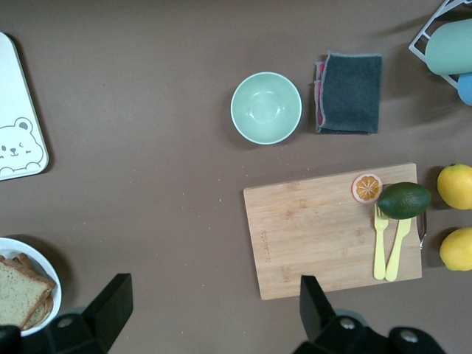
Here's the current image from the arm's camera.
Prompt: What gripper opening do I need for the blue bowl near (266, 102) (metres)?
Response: about 0.119 metres

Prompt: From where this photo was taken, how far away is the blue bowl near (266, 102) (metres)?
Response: about 0.518 metres

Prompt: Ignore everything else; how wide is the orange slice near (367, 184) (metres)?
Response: about 0.056 metres

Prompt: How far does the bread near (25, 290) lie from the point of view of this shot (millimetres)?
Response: about 557 millimetres

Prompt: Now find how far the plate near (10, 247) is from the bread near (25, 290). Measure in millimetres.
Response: about 94 millimetres

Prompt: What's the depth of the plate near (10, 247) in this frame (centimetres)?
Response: about 57.6 centimetres

